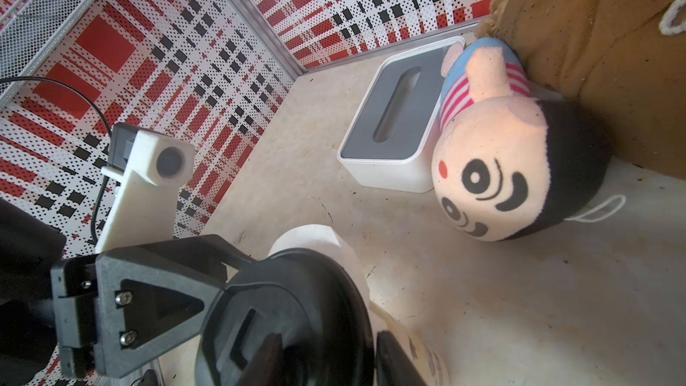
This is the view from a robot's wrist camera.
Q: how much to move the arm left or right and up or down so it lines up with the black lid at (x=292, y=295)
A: Left by 0.6 inches and up by 0.6 inches.
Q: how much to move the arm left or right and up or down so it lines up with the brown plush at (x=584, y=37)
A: Right by 7.0 inches and up by 4.3 inches.
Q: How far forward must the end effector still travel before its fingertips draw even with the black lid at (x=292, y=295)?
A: ~0.5 inches.
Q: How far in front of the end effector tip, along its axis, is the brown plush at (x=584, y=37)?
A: ~5.8 inches.
